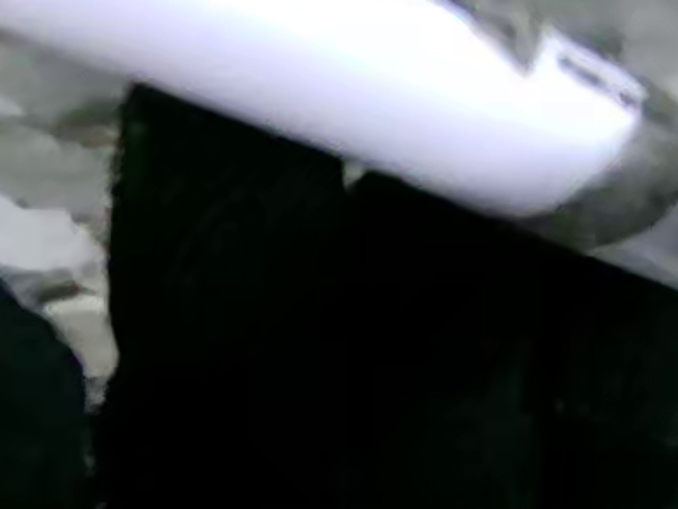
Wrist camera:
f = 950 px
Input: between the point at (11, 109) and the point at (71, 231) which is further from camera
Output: the point at (71, 231)
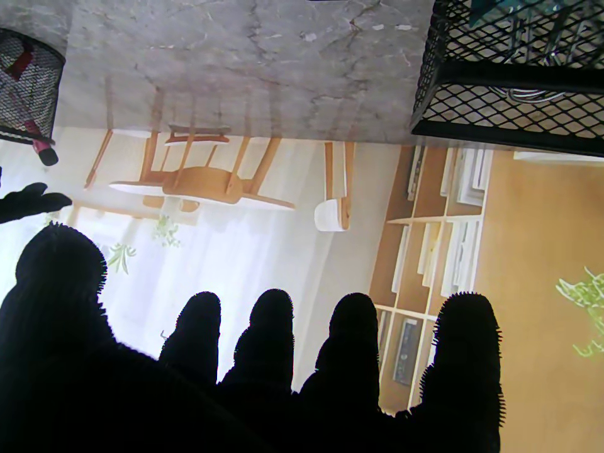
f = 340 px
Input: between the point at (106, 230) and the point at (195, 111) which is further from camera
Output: the point at (106, 230)
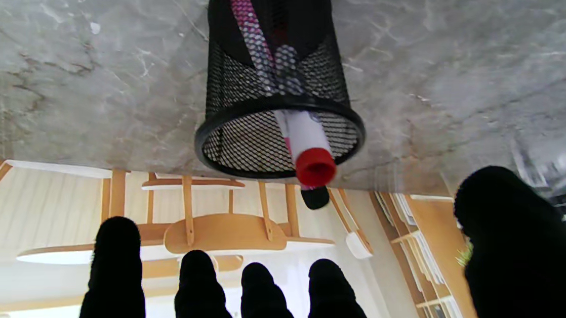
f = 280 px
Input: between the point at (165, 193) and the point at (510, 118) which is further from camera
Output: the point at (165, 193)
